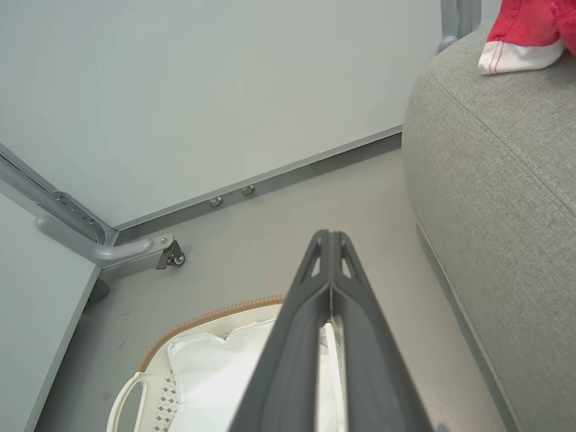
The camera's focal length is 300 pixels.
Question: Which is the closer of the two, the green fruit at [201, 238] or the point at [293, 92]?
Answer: No green fruit in view, so I can't say.

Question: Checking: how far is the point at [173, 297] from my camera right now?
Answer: 28.2 inches.

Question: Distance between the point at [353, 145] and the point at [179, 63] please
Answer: 16.0 inches.

